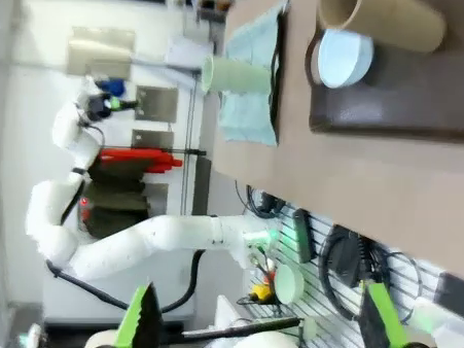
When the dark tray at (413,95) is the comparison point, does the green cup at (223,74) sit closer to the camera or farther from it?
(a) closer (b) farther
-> (b) farther
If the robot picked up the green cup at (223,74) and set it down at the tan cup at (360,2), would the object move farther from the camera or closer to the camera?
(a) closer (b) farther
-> (a) closer
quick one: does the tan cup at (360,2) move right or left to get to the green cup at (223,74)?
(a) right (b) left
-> (b) left
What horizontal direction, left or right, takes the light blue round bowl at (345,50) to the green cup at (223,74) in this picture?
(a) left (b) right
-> (a) left
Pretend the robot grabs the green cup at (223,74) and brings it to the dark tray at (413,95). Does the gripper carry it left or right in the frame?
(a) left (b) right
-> (b) right
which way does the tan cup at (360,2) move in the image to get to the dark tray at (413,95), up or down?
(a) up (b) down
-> (b) down
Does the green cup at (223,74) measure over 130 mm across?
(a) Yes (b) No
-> (b) No
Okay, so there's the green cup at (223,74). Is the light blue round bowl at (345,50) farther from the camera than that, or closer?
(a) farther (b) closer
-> (b) closer
